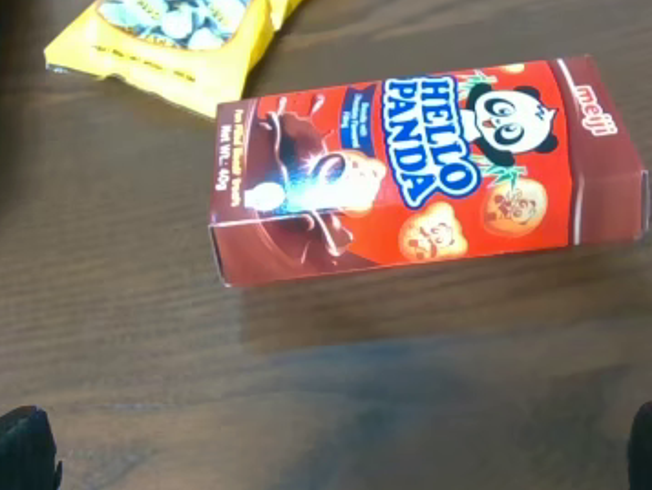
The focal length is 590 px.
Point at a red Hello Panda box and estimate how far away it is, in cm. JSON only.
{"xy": [457, 163], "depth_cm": 19.2}
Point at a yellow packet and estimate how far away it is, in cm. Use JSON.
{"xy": [174, 33], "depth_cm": 27.9}
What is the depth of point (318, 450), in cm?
18.9
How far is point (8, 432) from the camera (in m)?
0.082
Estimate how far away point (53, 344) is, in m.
0.222
